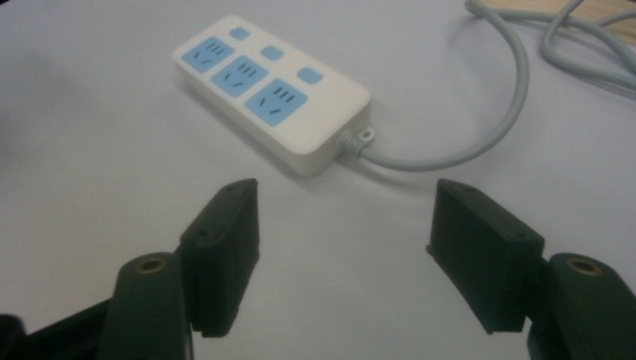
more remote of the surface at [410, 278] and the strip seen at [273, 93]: The strip seen at [273, 93]
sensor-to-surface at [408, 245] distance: 0.197 m
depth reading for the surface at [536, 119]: 0.233 m
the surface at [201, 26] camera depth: 0.330 m
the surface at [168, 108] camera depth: 0.276 m
